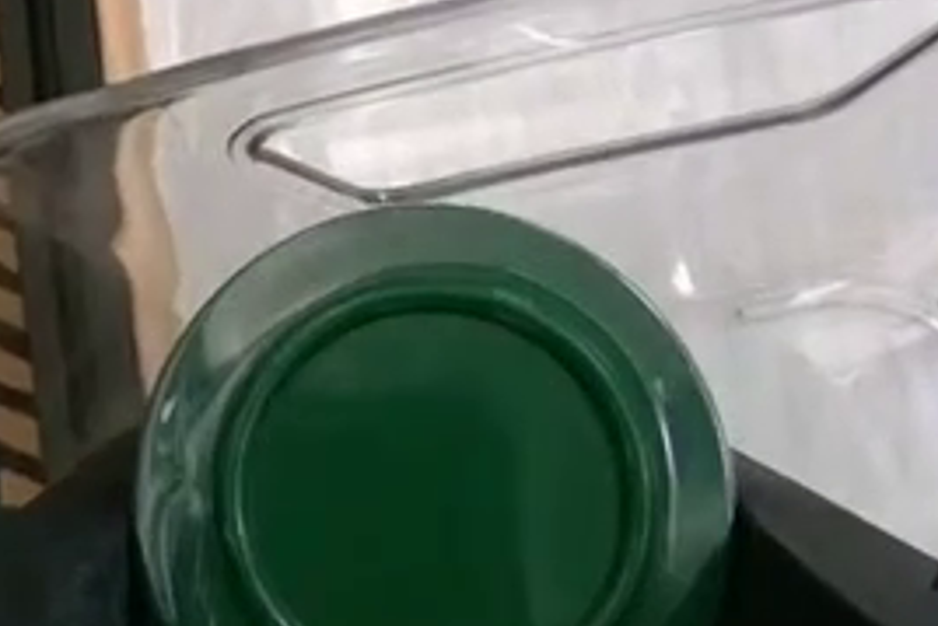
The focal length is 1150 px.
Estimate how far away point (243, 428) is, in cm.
8.6
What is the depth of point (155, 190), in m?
0.22
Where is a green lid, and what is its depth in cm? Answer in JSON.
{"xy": [439, 466], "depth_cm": 8.5}
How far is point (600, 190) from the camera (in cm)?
20.8
